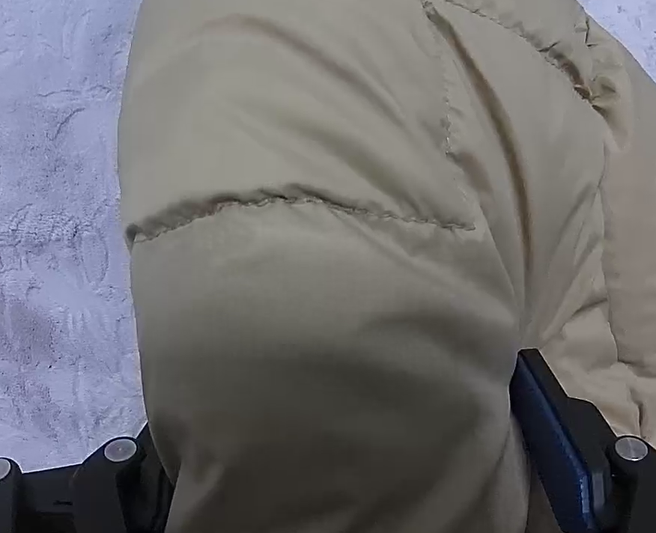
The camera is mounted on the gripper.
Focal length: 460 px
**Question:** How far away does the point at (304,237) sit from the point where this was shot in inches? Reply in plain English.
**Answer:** The depth is 2.8 in.

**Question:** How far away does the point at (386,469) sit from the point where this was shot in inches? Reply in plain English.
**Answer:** The depth is 2.9 in.

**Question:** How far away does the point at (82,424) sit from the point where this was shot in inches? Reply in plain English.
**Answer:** The depth is 6.4 in.

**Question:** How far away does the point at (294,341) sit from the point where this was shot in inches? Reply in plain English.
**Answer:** The depth is 2.6 in.

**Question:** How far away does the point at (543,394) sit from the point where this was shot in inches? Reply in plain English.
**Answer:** The depth is 3.4 in.

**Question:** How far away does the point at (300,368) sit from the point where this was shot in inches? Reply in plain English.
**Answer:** The depth is 2.7 in.

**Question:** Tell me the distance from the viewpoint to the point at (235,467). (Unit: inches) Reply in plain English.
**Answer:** Approximately 2.6 in.

